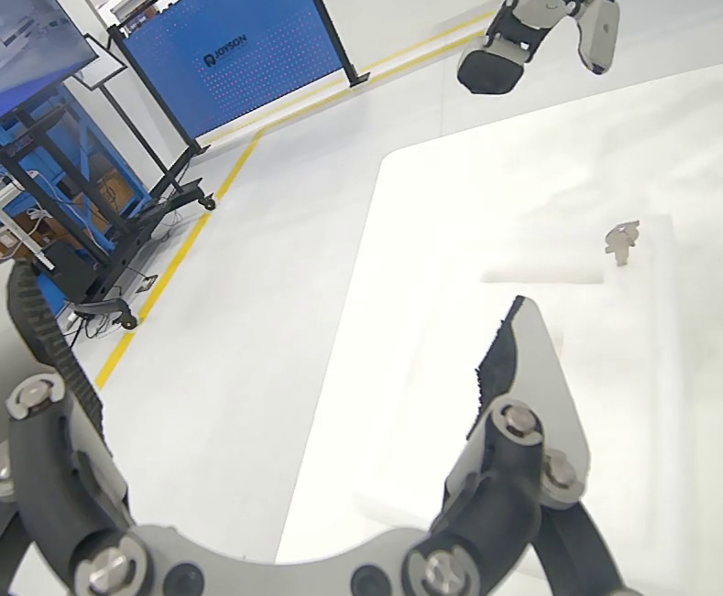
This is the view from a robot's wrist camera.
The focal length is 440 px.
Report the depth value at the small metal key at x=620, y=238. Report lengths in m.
0.42 m
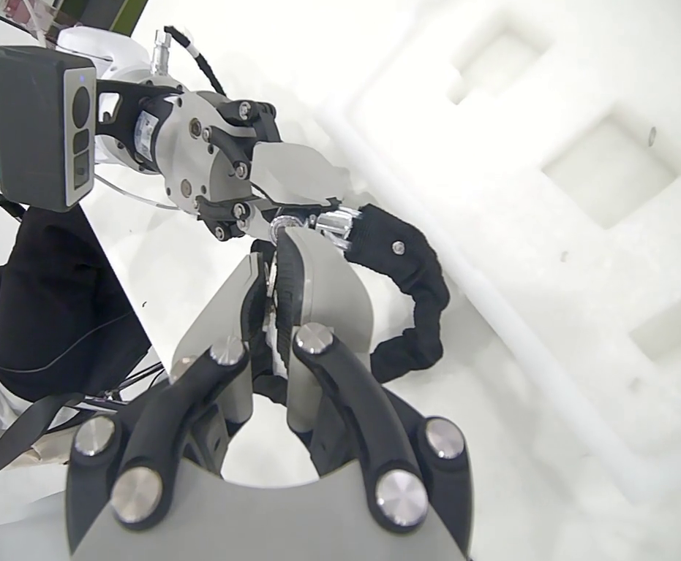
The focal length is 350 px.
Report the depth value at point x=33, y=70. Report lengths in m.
0.11 m
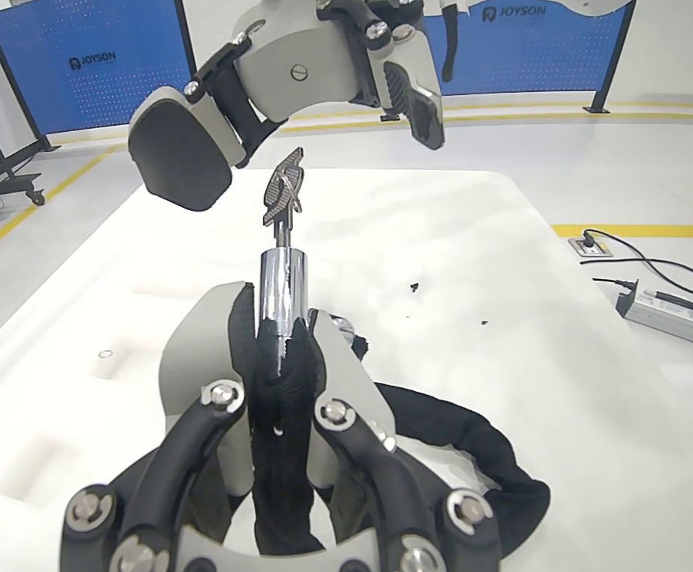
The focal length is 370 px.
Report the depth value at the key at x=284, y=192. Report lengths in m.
0.14 m
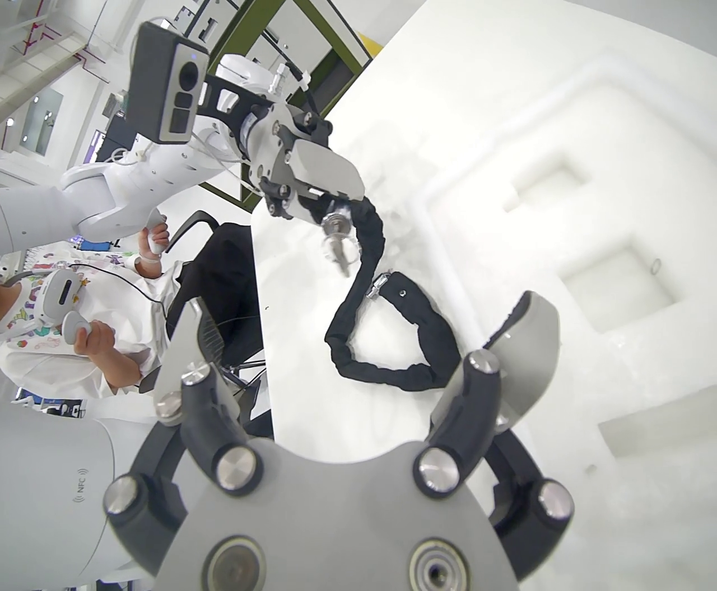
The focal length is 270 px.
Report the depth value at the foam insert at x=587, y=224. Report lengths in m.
0.18 m
